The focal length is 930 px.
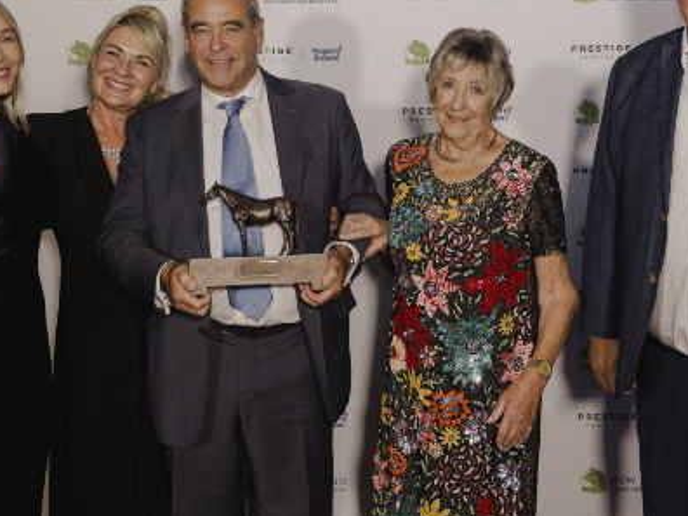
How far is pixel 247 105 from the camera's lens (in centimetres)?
245

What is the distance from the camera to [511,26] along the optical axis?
3.19m

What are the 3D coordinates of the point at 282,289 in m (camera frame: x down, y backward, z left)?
(0.08, -2.34, 0.15)

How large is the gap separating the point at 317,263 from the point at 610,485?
1642 millimetres

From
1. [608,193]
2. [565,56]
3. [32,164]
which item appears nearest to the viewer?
[608,193]

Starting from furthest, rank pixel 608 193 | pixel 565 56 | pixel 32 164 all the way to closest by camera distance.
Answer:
1. pixel 565 56
2. pixel 32 164
3. pixel 608 193

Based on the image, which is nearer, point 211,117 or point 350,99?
point 211,117

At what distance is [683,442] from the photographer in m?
2.11

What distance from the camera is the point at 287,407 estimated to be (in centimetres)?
236

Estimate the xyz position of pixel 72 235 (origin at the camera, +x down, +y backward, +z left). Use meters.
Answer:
(-0.06, -2.68, 0.76)

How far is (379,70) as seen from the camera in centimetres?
325

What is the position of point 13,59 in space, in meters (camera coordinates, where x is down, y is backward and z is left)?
(-0.55, -2.67, 0.92)

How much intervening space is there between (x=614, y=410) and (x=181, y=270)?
175cm

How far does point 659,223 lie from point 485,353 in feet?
1.80

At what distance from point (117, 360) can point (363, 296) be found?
965 mm

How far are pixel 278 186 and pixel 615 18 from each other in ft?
4.91

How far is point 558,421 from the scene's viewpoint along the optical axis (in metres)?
3.27

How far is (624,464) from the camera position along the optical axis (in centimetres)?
325

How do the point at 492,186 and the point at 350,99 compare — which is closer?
the point at 492,186

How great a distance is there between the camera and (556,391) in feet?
10.7

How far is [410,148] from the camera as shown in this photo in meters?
2.54

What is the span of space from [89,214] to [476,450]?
1257mm
